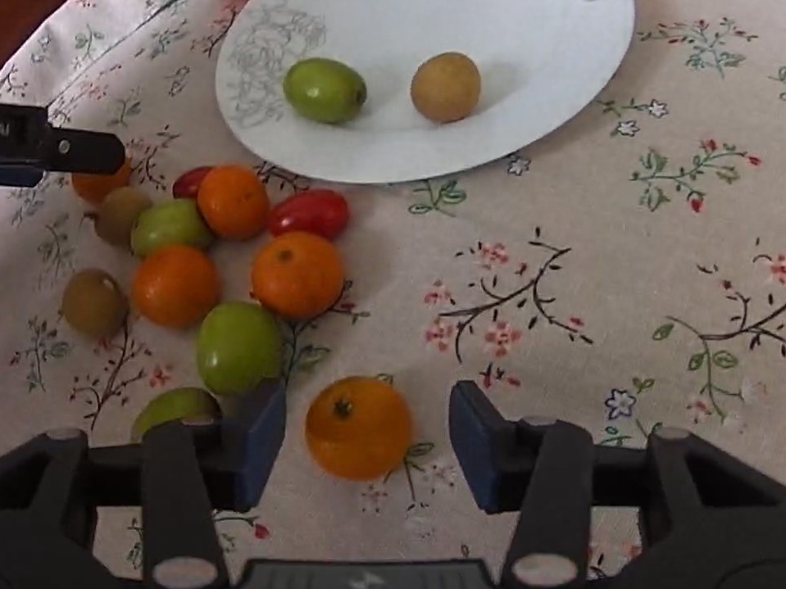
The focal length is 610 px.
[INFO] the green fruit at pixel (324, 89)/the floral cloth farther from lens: The green fruit
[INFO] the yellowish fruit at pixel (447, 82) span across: 3cm
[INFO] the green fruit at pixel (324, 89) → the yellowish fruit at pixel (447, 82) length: 5cm
